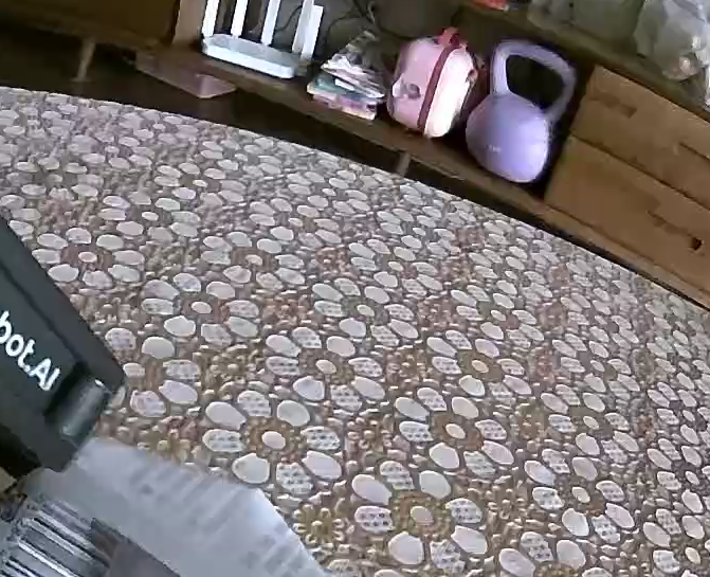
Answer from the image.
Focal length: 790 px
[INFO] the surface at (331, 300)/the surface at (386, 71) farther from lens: The surface at (386, 71)
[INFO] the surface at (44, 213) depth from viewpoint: 30.1 cm
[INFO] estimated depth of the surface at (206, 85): 187.7 cm
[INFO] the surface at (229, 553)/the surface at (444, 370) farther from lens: The surface at (444, 370)
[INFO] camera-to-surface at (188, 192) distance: 35.0 cm
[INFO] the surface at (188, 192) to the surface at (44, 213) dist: 7.1 cm
